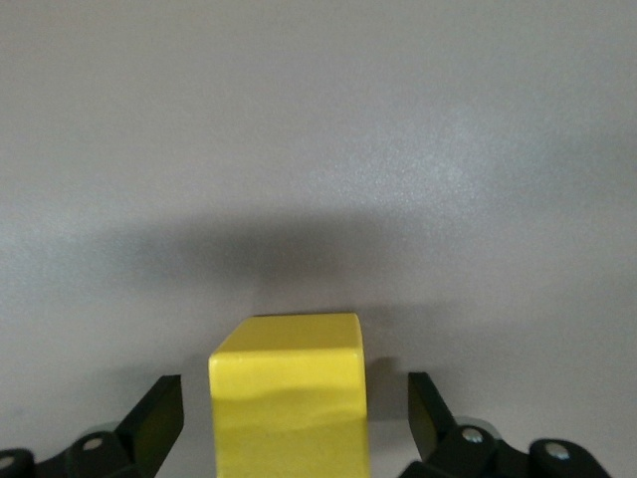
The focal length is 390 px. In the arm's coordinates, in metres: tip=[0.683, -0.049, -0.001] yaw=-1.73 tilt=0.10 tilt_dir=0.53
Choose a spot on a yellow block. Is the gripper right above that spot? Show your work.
Yellow block: at (289, 372)
Going straight down, the gripper lands at: (295, 380)
Gap right in the image: about 0.003 m
Gap up in the image: about 0.019 m
Image right, in the arm's axes = (cos(yaw), sin(yaw)) = (cos(-1.73), sin(-1.73)) = (-0.159, -0.987)
Image up, in the arm's axes = (-sin(yaw), cos(yaw)) = (0.987, -0.159)
Move = gap right * image right + gap up * image up = 0.003 * (-0.159, -0.987) + 0.019 * (0.987, -0.159) = (0.018, -0.006) m
New position = tip + move = (0.683, -0.049) + (0.018, -0.006) = (0.701, -0.055) m
Distance to move = sqrt(0.018^2 + (-0.006)^2) = 0.019 m
Lined up (within 0.02 m)? 0.019 < 0.02, so yes
